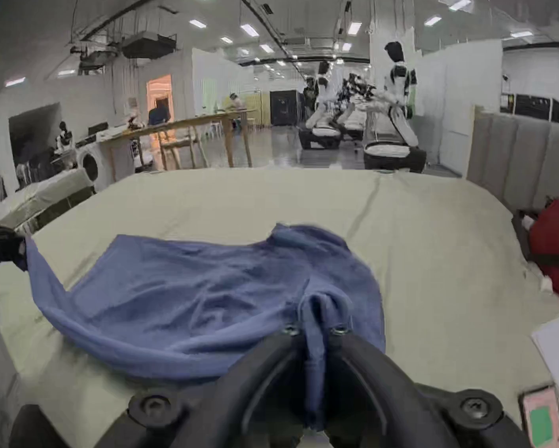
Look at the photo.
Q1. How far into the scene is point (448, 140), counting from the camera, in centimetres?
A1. 227.5

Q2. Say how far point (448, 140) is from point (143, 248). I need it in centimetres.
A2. 333.2

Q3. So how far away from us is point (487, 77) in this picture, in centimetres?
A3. 132.0

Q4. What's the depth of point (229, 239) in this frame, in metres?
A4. 0.523

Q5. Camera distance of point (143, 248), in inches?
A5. 19.1

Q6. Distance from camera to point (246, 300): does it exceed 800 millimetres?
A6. no

